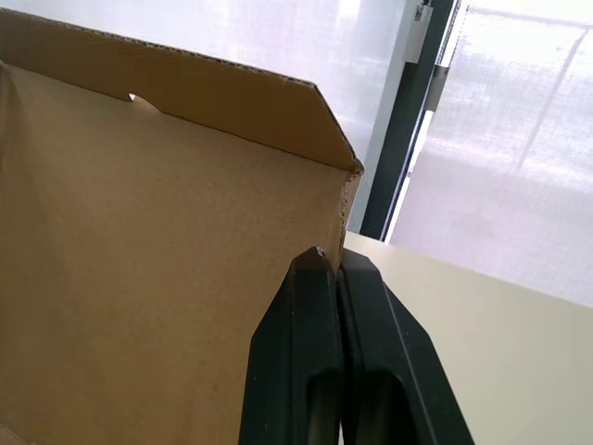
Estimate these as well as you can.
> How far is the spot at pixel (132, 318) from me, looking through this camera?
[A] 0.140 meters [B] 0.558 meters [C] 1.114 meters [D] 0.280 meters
[A]
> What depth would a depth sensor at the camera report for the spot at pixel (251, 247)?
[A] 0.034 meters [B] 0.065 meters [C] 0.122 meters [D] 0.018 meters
[C]
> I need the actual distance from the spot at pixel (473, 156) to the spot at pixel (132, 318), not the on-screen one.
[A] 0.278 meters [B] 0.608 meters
[B]
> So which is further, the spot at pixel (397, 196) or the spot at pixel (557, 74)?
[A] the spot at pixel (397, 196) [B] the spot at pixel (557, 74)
[A]
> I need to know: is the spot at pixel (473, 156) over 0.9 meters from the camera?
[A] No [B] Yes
[A]
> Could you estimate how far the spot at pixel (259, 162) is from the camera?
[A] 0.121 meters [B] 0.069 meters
[A]
